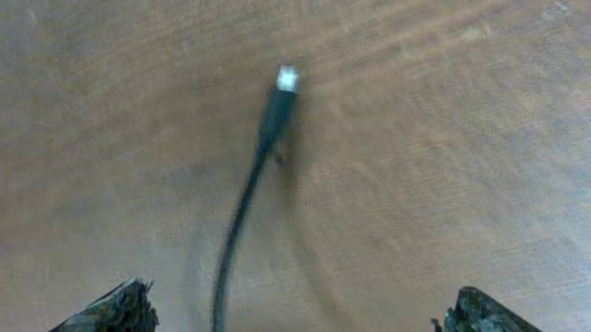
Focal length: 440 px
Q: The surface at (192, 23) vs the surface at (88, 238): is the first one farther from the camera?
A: No.
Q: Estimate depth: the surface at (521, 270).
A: 14.8 cm.
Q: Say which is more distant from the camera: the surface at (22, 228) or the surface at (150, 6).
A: The surface at (22, 228).
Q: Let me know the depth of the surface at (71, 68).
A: 19.1 cm.
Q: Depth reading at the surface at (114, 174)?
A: 19.3 cm.
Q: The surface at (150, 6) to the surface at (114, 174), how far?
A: 7.4 cm.
